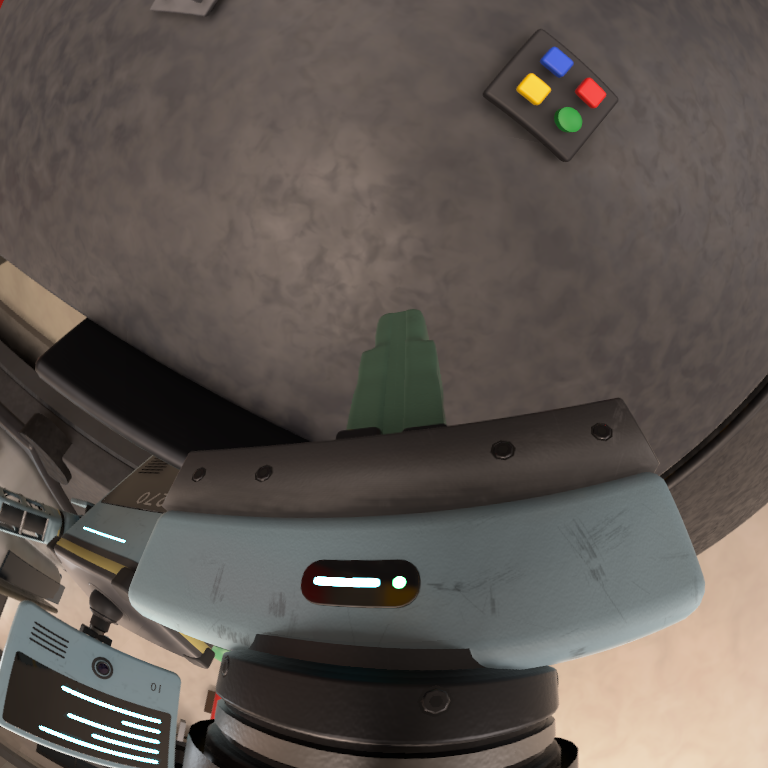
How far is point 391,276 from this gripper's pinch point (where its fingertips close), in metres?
0.23

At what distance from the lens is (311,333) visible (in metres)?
0.41

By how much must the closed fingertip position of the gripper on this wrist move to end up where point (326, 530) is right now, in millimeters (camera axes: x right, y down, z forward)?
(-19, 50, -98)

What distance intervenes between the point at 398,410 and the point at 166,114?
17.19 inches

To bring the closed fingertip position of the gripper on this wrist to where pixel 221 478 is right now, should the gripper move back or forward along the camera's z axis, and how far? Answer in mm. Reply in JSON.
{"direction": "back", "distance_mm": 81}

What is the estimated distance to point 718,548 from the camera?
1375 mm

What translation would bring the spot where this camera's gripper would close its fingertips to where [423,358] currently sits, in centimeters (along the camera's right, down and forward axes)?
(0.4, 1.6, -4.1)

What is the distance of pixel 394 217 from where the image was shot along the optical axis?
318 millimetres

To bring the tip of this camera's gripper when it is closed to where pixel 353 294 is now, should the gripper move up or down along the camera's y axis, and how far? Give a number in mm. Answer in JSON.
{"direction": "up", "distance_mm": 80}

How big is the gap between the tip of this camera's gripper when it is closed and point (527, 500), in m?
0.11

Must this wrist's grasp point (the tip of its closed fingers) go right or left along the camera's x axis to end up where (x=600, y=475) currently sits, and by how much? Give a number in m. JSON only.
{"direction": "right", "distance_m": 0.028}

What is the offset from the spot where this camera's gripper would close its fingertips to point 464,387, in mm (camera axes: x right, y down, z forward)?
(103, 30, 299)

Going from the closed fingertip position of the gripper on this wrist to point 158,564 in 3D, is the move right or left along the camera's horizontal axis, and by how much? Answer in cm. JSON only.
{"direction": "left", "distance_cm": 5.7}

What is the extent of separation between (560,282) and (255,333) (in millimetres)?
395

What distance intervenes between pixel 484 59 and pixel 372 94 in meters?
0.12

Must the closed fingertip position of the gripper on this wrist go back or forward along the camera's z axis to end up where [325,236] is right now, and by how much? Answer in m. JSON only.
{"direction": "forward", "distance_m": 0.184}

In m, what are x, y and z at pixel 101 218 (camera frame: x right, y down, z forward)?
(-0.405, -0.237, 0.305)

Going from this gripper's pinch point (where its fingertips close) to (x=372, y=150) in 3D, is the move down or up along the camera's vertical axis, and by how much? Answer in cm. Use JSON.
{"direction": "up", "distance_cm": 21.0}

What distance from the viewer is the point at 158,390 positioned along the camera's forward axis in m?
0.43

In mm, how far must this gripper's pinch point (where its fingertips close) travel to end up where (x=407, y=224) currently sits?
225
